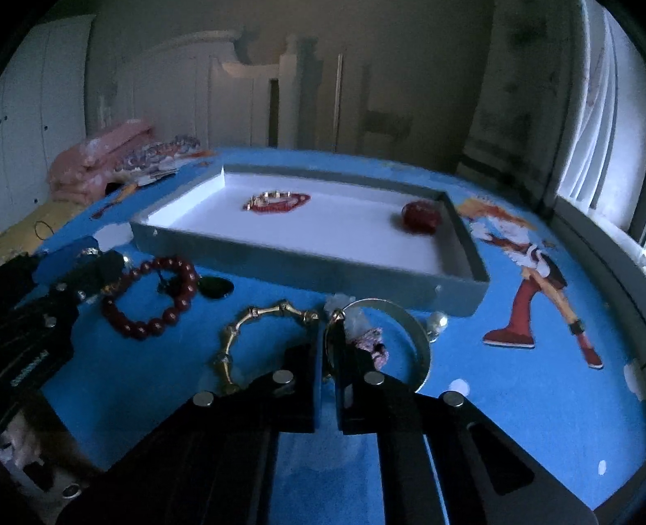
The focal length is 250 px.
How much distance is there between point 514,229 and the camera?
29.2 cm

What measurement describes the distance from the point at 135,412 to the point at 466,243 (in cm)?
25.9

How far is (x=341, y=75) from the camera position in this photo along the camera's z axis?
0.729 meters

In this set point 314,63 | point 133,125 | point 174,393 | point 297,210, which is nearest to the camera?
point 174,393

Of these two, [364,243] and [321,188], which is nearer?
[364,243]

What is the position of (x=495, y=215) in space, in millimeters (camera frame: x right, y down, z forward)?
(270, -75, 324)

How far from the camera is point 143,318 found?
0.137m

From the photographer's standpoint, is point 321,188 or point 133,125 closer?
point 321,188

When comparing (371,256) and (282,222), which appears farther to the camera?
(282,222)

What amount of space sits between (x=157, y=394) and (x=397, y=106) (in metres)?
1.023

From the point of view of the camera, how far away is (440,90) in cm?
70.5

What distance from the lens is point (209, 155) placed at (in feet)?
1.581

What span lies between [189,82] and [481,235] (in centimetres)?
130.7

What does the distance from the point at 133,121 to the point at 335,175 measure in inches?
50.97

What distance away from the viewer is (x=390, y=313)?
0.148m

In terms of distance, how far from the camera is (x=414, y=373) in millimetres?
122

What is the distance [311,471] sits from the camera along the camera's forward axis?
0.080 meters

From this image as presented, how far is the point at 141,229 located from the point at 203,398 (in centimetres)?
18.2

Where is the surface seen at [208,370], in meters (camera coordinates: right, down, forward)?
(-0.061, 0.058, 0.116)

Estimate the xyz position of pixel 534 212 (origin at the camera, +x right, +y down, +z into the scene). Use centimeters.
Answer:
(44.9, -10.9, 39.1)

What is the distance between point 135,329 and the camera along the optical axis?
121mm

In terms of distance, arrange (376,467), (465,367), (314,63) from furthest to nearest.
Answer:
(314,63)
(465,367)
(376,467)

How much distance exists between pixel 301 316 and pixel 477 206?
13.78 inches
